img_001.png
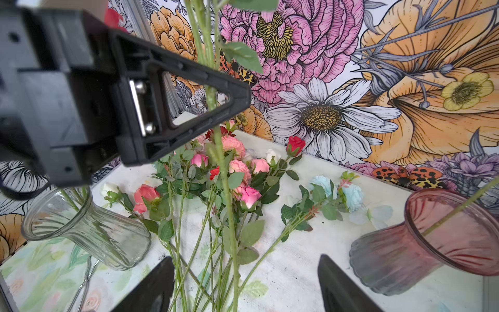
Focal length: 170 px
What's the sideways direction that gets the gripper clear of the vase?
left
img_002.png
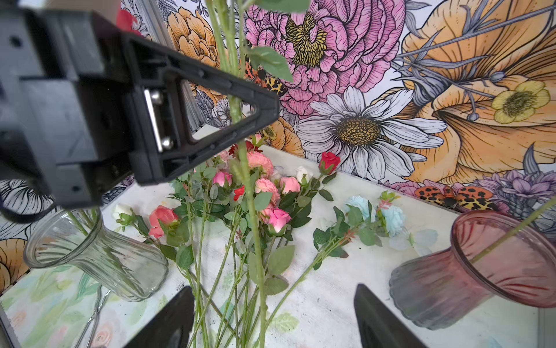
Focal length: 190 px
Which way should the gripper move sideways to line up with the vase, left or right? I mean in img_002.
right
